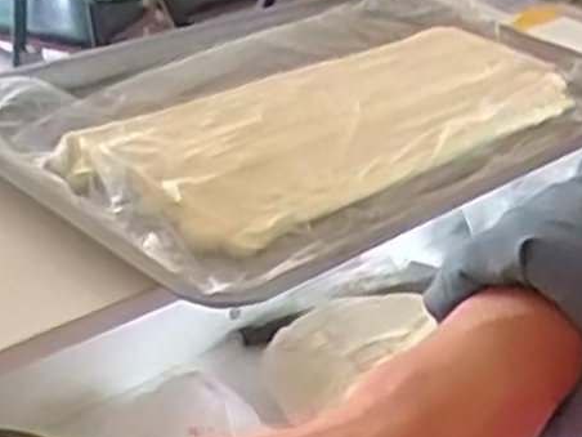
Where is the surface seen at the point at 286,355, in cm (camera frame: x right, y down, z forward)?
(-0.4, 11.9, 89.7)

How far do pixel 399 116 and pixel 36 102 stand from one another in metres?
0.286

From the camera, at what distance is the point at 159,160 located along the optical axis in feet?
2.403

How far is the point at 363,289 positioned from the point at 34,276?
38.7 cm

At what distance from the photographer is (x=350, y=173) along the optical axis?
764 mm

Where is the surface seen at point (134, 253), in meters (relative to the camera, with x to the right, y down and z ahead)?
(-0.094, 0.021, 0.624)

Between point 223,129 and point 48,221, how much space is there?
0.147 meters

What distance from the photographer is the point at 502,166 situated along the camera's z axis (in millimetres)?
824

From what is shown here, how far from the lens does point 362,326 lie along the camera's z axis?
3.020 feet

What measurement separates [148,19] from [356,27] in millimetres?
1426

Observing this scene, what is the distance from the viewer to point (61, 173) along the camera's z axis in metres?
0.724

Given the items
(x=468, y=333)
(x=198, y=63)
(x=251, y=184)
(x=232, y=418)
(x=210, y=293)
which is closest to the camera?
(x=468, y=333)

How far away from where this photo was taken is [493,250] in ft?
1.198

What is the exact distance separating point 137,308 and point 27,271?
0.183 metres

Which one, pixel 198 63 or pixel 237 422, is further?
pixel 198 63

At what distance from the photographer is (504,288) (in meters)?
0.359

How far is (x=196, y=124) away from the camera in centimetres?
79.1

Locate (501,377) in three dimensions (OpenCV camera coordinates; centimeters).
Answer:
(6.7, 5.0, 32.5)

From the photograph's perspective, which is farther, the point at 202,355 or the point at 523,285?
the point at 202,355

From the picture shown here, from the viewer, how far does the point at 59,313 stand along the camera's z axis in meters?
0.828

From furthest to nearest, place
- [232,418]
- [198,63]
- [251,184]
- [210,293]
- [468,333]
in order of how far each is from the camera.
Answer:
[198,63], [232,418], [251,184], [210,293], [468,333]

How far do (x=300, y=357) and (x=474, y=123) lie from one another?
248 mm
